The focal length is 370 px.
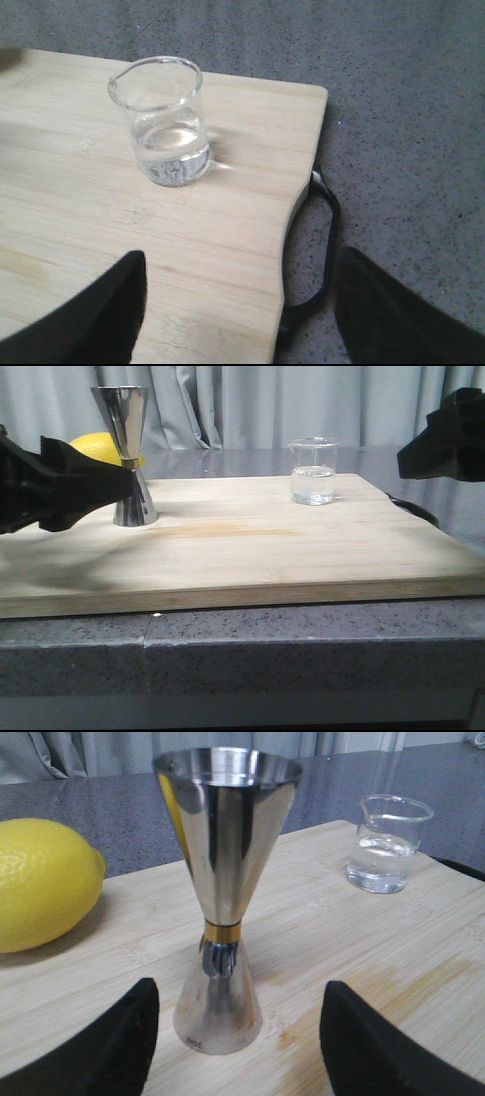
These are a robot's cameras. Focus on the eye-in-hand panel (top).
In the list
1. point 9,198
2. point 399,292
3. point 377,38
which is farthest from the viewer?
point 377,38

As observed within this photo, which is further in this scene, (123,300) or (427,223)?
(427,223)

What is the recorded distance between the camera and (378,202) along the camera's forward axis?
231 mm

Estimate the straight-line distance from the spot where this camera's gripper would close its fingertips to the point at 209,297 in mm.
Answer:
63

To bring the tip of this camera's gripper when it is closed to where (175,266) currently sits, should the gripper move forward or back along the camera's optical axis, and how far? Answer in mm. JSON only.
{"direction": "forward", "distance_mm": 67}

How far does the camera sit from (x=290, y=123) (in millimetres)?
258

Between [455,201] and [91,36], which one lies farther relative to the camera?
[91,36]

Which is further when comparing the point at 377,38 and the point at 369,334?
the point at 377,38

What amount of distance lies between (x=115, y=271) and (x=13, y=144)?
20.4 cm

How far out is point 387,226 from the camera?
0.219 metres

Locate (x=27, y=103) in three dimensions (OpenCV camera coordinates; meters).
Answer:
(-0.166, -0.054, 0.286)

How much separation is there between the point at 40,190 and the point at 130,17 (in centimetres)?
27.8

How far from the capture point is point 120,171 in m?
0.232

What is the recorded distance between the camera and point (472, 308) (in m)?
0.184

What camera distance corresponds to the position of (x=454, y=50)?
0.354 meters

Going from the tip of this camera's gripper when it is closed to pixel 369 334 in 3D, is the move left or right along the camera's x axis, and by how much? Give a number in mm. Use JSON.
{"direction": "right", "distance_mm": 29}

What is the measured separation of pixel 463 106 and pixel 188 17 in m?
0.296

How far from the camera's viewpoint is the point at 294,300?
0.615 ft

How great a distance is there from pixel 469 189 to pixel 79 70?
0.308 metres

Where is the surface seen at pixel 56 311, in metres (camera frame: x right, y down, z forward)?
(-0.040, 0.029, 0.079)

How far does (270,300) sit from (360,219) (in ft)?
0.276

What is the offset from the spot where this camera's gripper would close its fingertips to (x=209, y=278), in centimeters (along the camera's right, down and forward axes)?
(-1.8, 1.8, 6.2)

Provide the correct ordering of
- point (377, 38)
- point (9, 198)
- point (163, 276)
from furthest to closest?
point (377, 38)
point (9, 198)
point (163, 276)

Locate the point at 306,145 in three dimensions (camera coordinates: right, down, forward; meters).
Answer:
(0.040, -0.018, 0.242)

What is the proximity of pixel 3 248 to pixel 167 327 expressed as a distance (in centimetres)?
10.1

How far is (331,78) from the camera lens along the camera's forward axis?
0.329m

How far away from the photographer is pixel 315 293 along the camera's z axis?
0.190 meters
